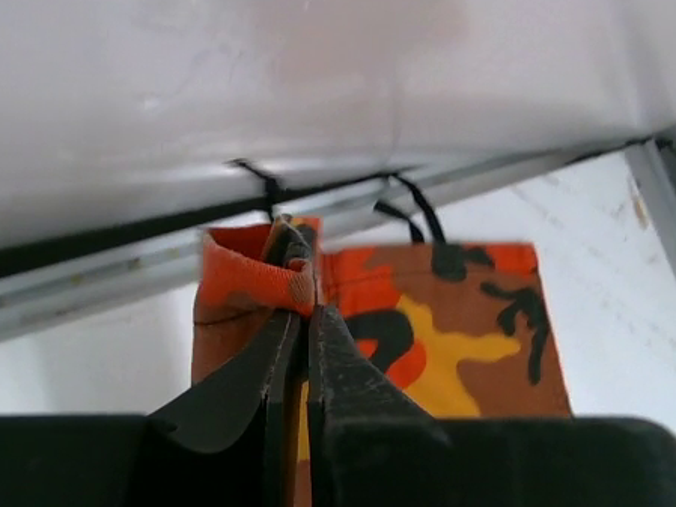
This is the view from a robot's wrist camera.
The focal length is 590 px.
[request] Does the point at column 196, row 157 sit beyond the 20 cm mark from the camera? True or false?
[reply] true
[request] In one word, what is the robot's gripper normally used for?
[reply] Grasping
[request] Which one is closer up, the spot at column 255, row 271 or the point at column 199, row 437?
[reply] the point at column 199, row 437
[request] How far off is the spot at column 255, row 271 from the point at column 194, row 124?
[reply] 16.3 cm
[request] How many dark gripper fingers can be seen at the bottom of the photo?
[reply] Two fingers
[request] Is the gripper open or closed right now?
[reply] The gripper is closed, with its fingertips pinched together on the fabric.
